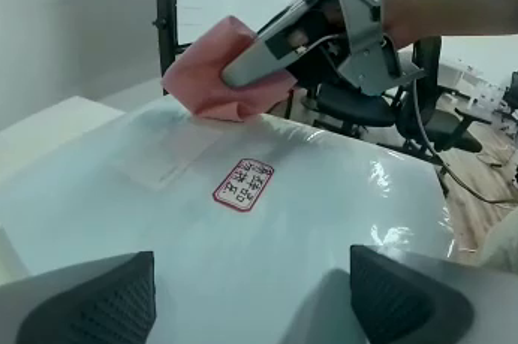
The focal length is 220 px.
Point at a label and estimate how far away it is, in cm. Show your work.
Position in the image: (243, 184)
Opposite edges: (228, 174), (261, 195)
Size in the image = sqrt((261 - 228)**2 + (195 - 174)**2) = 39 px
True size ~ 3.0 cm
Depth = focal length * true size / size in the image = 220 * 3.0 / 39 = 16.9 cm
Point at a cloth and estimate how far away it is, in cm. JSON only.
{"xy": [208, 77], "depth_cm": 21.1}
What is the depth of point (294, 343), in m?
0.079
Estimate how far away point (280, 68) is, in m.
0.184
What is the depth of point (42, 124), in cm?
30.4
